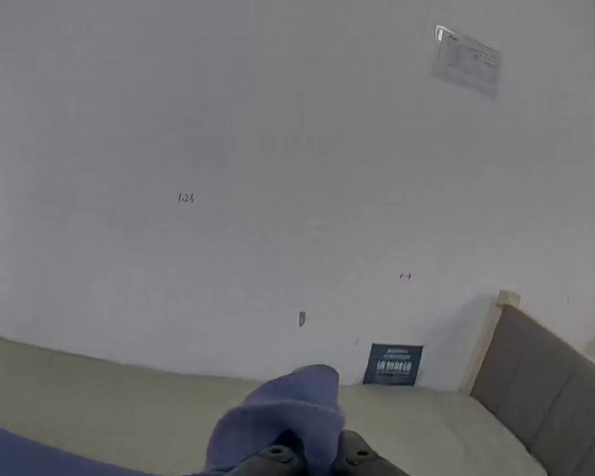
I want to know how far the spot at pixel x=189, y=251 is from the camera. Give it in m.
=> 0.84
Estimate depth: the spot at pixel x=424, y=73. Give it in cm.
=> 80
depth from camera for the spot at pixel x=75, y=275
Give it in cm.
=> 82
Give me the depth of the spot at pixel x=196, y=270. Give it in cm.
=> 85
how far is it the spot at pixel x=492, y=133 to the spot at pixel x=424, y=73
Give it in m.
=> 0.26
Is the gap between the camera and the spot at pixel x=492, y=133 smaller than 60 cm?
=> no
